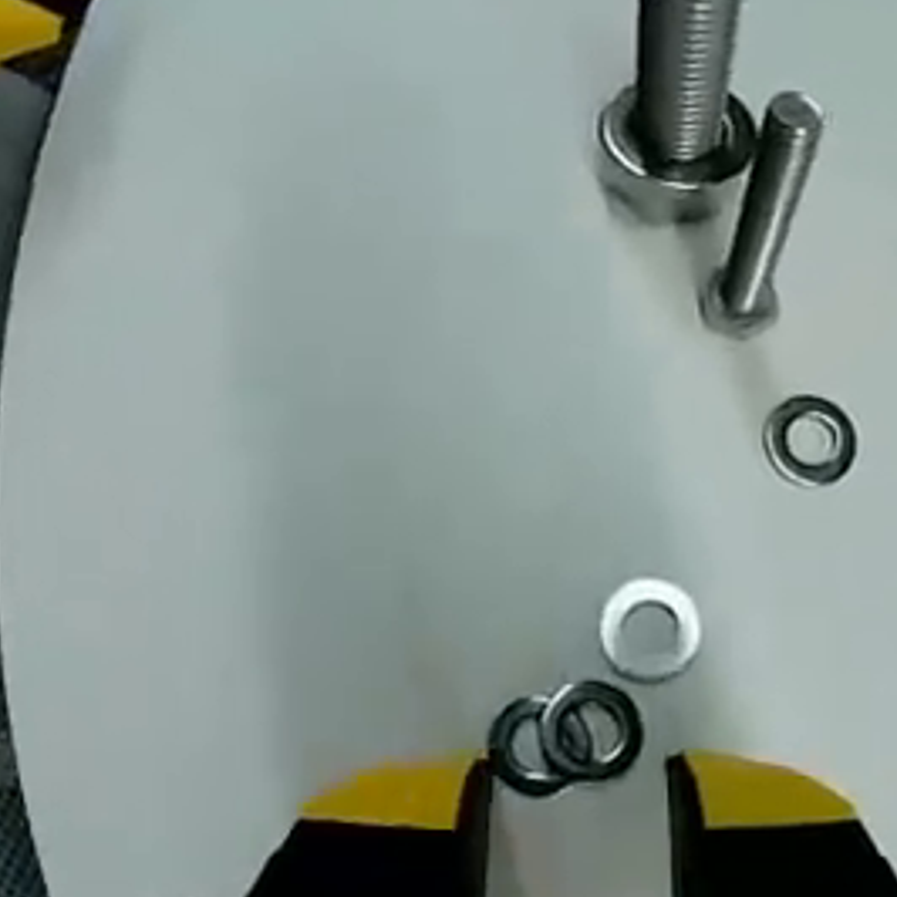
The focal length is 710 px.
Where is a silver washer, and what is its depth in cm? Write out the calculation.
Pixel: (649, 628)
Opposite edges: (650, 578), (650, 682)
Span in pixels = 682 − 578 = 104 px
Actual span ≈ 2.0 cm
Depth = focal length × actual span ÷ span in pixels = 710 × 2.0 ÷ 104 = 13.7 cm
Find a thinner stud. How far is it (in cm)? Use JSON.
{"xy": [750, 210], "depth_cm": 11.7}
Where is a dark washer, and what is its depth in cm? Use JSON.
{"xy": [811, 443], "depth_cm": 14.0}
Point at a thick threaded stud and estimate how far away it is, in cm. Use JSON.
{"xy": [682, 55], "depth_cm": 11.7}
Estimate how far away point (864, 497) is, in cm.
13.6
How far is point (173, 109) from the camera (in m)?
0.196
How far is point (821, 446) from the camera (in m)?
0.140
